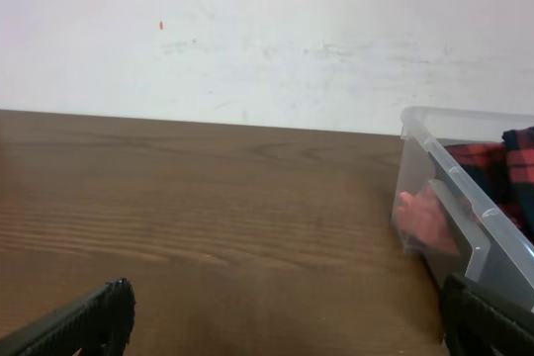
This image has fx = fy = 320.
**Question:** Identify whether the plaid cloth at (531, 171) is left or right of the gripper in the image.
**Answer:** Right

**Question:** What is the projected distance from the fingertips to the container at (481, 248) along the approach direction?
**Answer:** 103 mm

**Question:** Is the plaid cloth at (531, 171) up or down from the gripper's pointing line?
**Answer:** Down

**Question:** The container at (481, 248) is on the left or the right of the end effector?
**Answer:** Right

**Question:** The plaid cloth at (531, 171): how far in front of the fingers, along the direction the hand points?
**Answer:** 154 mm

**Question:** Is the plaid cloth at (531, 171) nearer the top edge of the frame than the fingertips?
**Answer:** Yes

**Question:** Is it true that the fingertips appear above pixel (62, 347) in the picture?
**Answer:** Yes

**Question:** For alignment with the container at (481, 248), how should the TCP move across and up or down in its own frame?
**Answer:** Right: 137 mm, down: 66 mm

